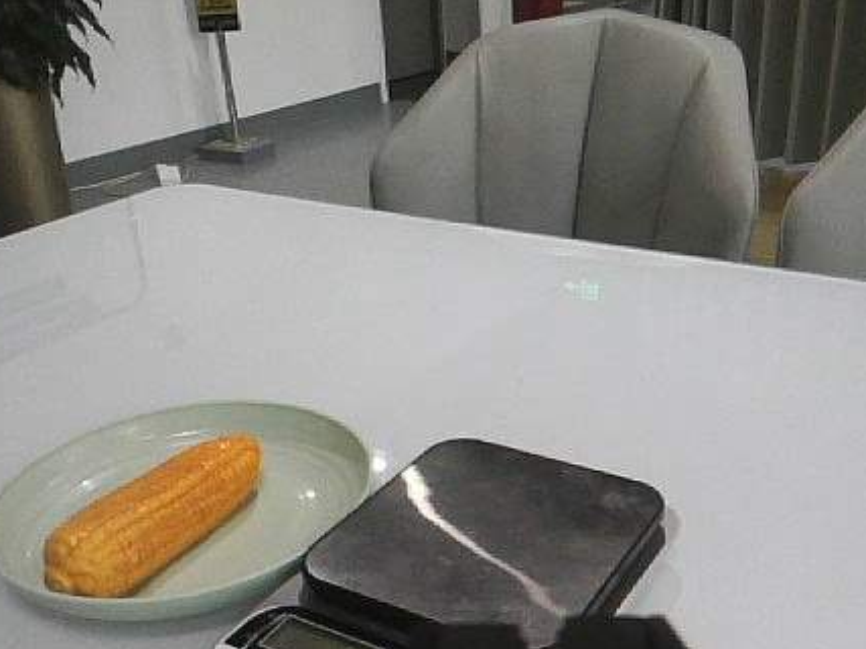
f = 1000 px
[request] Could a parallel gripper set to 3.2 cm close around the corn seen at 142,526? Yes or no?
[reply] No.
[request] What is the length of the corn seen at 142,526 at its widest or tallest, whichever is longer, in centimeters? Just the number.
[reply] 13.1
